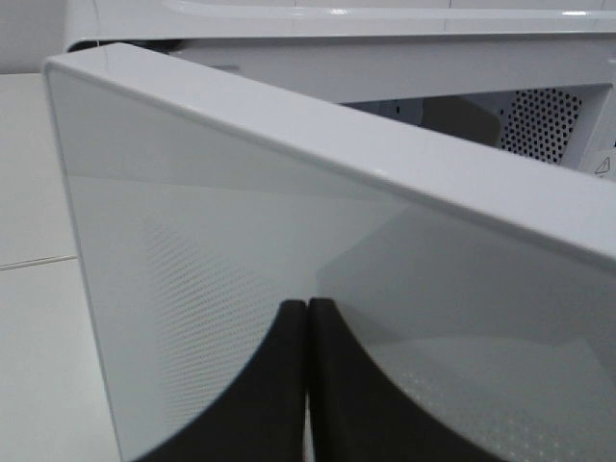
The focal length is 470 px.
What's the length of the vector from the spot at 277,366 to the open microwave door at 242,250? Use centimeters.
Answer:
5.7
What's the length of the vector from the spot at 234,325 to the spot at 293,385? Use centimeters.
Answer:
7.8
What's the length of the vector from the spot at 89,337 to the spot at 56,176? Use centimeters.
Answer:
27.6
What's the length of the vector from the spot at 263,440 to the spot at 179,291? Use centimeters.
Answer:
11.0
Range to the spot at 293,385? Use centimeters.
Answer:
8.0
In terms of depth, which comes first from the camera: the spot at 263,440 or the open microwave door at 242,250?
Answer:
spot at 263,440
